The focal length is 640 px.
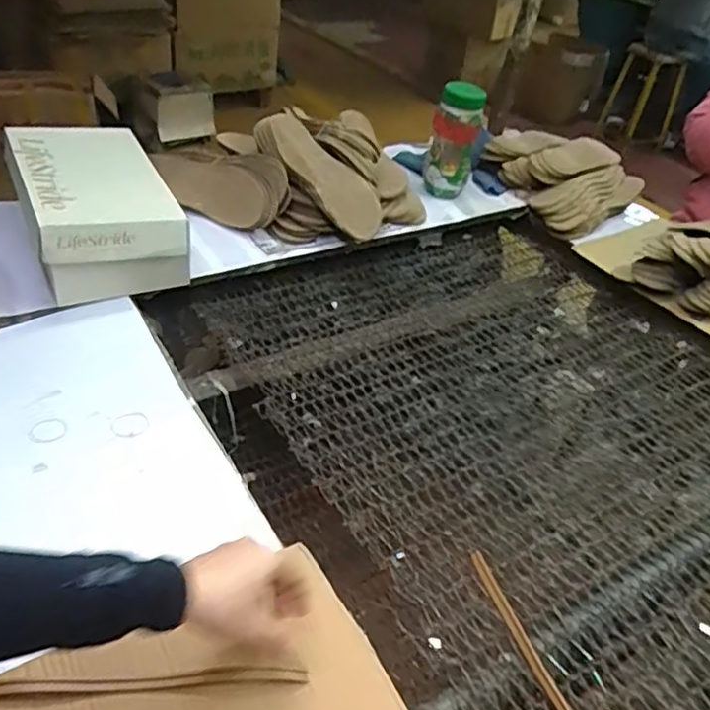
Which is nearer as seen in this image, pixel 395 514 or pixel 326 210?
pixel 395 514

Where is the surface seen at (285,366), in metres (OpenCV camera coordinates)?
(-0.098, 0.016, 0.901)

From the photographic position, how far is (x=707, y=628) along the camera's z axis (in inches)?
25.13

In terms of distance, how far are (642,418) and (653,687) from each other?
0.38 meters

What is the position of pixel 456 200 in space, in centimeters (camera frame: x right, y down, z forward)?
(19.5, -29.8, 123.6)

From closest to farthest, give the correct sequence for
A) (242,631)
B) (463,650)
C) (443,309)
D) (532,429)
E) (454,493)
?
1. (242,631)
2. (463,650)
3. (454,493)
4. (532,429)
5. (443,309)

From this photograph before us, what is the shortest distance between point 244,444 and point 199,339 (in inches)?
7.80

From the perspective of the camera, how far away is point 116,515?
0.67 meters

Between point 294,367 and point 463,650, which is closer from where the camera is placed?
point 463,650

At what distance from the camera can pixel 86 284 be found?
2.769 feet

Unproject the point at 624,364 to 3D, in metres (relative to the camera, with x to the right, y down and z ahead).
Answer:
(0.408, 0.014, 0.976)

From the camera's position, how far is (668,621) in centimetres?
64.4

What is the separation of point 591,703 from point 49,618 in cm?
46.2

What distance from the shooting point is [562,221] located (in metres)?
1.22

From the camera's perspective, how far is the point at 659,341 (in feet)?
3.38

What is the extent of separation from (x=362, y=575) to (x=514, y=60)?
3.559 feet

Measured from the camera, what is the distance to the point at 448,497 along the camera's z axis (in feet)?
2.44

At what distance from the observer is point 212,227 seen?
1.02m

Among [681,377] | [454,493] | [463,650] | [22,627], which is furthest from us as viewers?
[681,377]

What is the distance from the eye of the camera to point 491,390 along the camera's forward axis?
0.90m

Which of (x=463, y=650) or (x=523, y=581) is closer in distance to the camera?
(x=463, y=650)

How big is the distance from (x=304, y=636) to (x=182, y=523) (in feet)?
0.69

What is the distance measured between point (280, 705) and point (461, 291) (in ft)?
2.48
